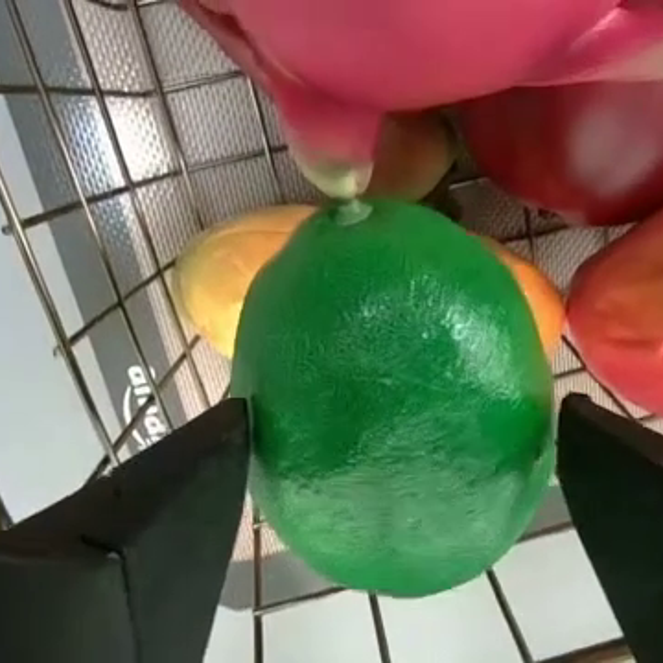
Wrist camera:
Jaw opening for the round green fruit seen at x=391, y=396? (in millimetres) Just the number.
52
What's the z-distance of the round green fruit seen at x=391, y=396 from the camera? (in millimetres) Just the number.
94
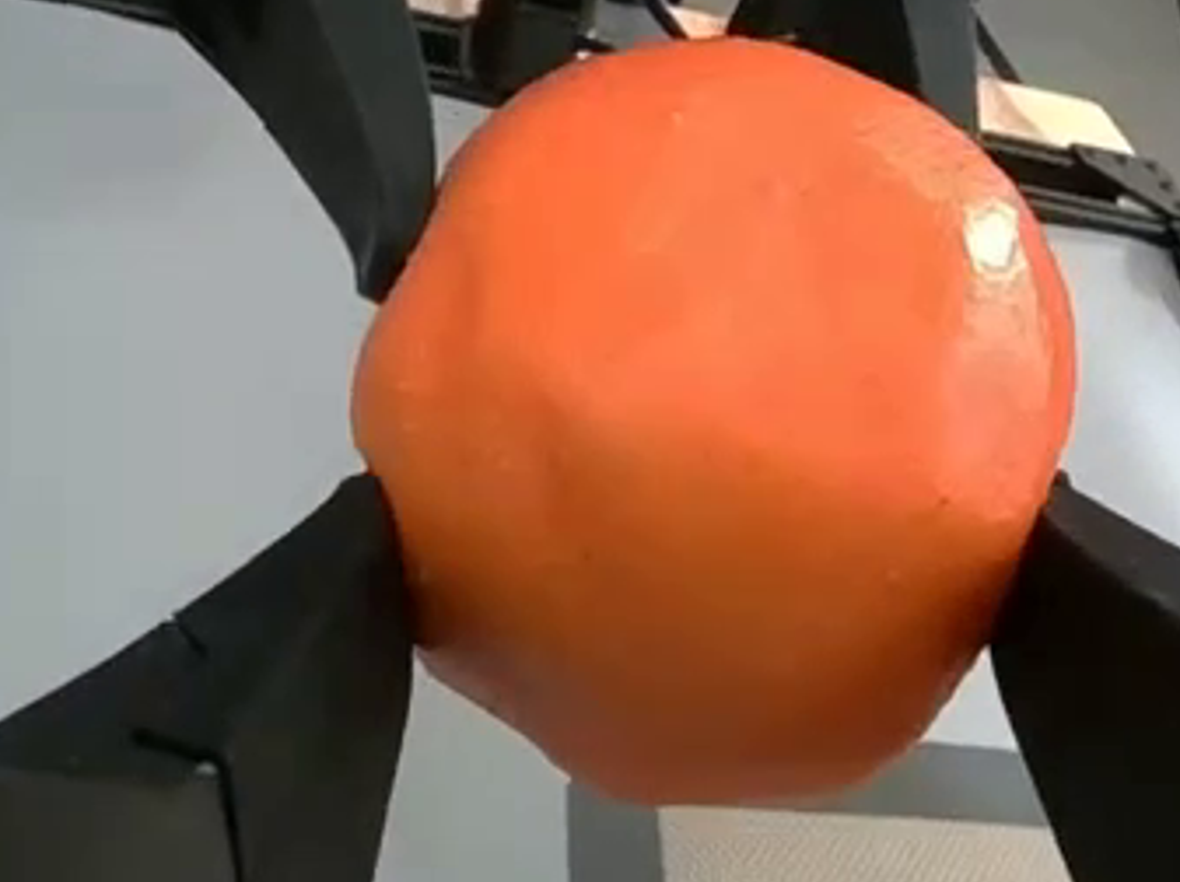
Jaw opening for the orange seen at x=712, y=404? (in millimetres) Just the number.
54
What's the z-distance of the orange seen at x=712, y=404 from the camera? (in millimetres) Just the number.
82
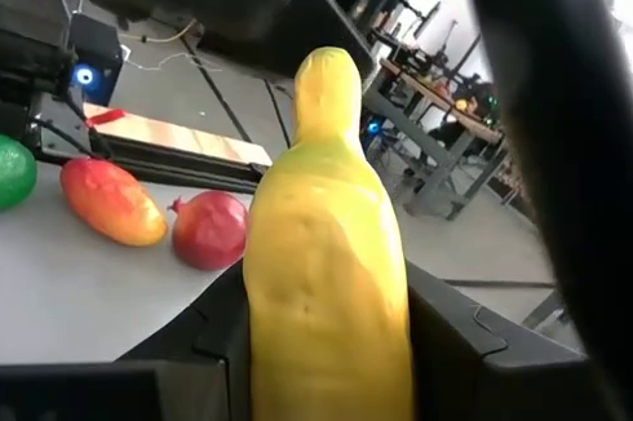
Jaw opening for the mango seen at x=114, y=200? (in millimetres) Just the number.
59
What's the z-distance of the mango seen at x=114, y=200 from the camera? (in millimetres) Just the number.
387
